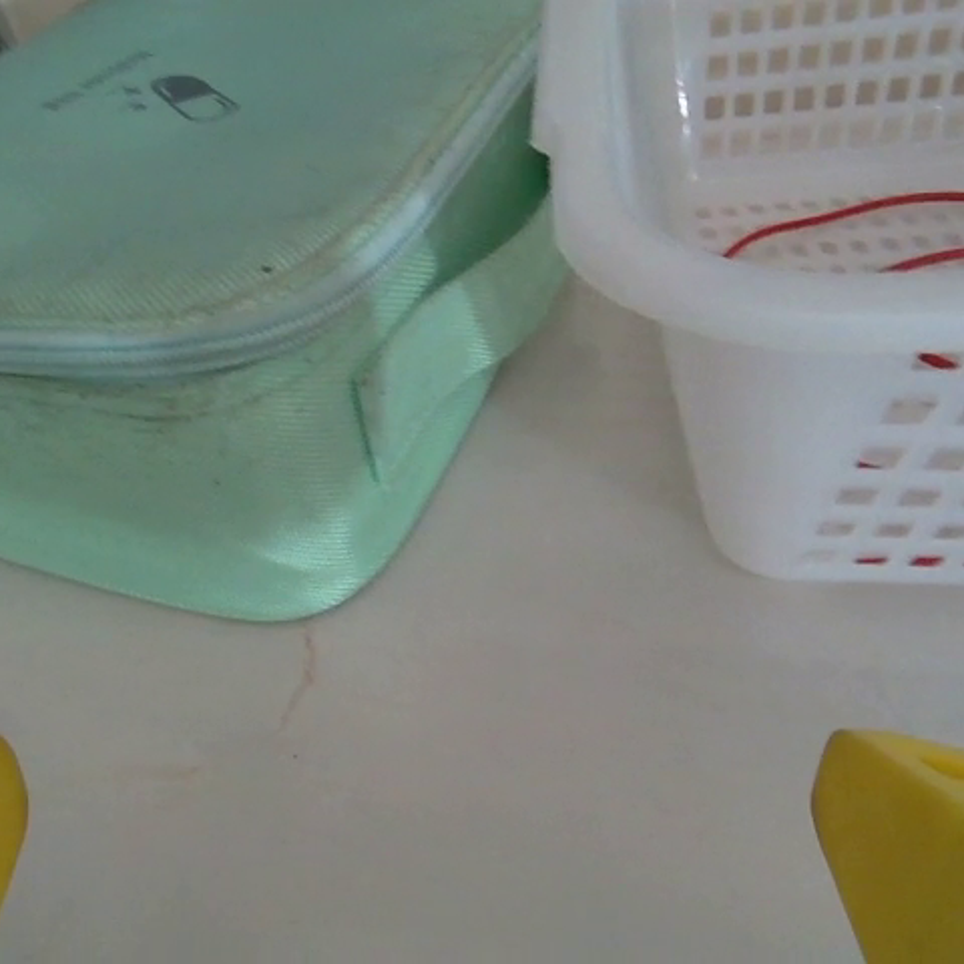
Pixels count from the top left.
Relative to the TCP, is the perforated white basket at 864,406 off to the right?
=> yes
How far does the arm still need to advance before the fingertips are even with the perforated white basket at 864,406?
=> 1.8 in
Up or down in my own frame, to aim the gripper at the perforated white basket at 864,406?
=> up
